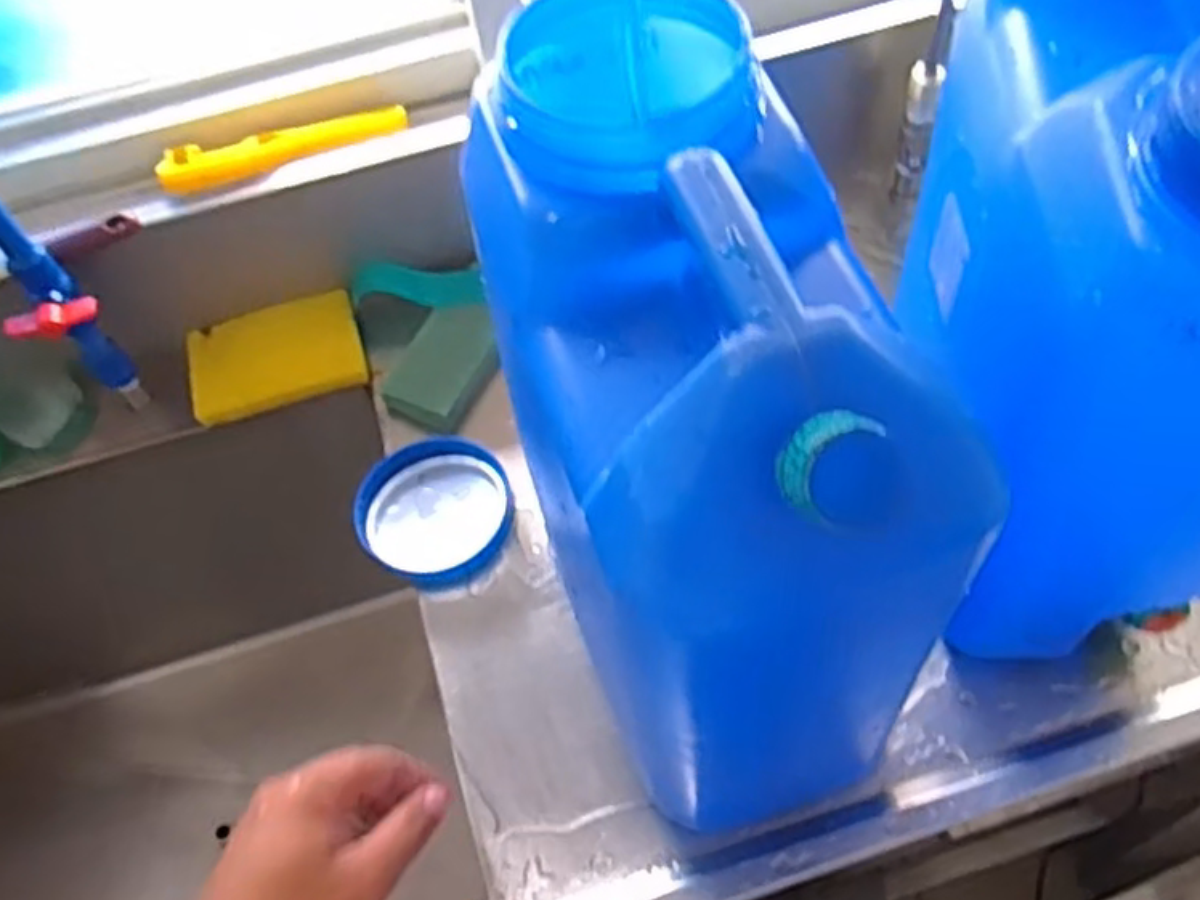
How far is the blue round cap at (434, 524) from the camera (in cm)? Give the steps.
Opposite edges: (352, 515), (514, 515)
Real span: about 13.3 cm
Span in the image = 514 - 352 = 162 px
Focal length: about 1000 px
Depth = focal length * real span / span in the image = 1000 * 13.3 / 162 = 82.1 cm
